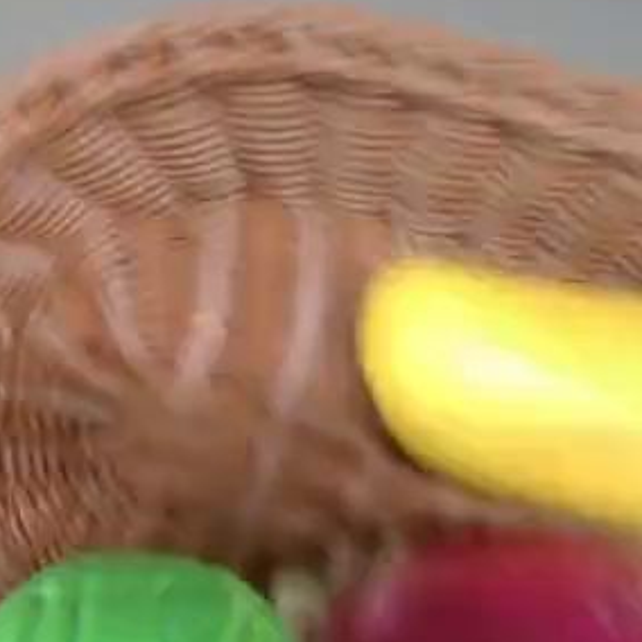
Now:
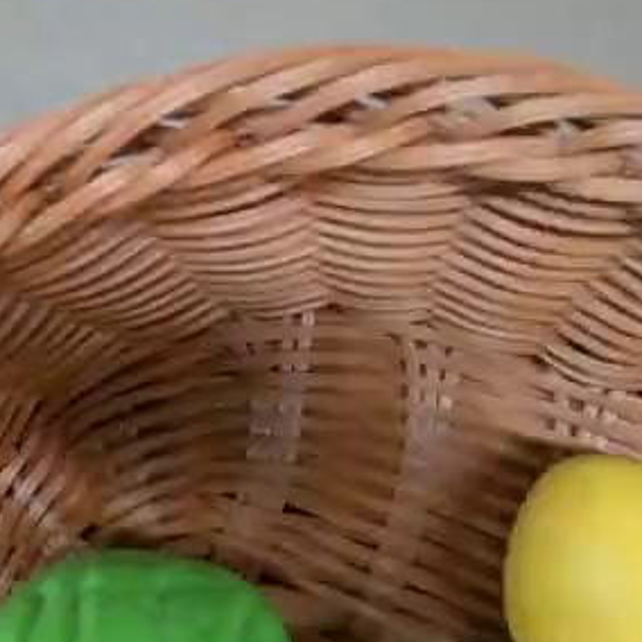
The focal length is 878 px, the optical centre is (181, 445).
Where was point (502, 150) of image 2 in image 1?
[317, 57]
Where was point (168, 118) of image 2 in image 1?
[123, 50]
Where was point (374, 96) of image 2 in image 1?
[242, 30]
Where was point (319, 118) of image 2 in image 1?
[213, 44]
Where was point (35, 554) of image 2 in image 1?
[54, 374]
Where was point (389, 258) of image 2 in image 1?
[272, 141]
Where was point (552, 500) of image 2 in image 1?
[382, 288]
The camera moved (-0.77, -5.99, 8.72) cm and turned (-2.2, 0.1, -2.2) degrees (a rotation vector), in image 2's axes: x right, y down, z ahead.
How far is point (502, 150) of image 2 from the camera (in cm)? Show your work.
Same point in image 1: (317, 57)
Lens distortion: small
Corrected for the turn = (317, 57) rotated by (2.2, -0.1, 2.2) degrees = (334, 22)
Shift in x = 334 − 502 = -168 px
Pixels from centre = 334 − 181 = 153 px
Depth = (focal length × move right − pixels from centre × move ahead) / shift = (878 × (-0.77) − 153 × 8.72) / (-168) = (-676.06 − 1334.16) / (-168) = -2010.22 / (-168) = 12.0 cm
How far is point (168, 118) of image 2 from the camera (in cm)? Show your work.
Same point in image 1: (123, 50)
Lens distortion: small
Corrected for the turn = (123, 50) rotated by (2.2, -0.1, 2.2) degrees = (137, 7)
Shift in y = 7 − 118 = -111 px
Pixels from centre = 7 − 445 = -438 px
Depth = (focal length × move down − pixels from centre × move ahead) / shift = (878 × (-5.99) − (-438) × 8.72) / (-111) = (-5259.22 − (-3819.36)) / (-111) = -1439.86 / (-111) = 13.0 cm
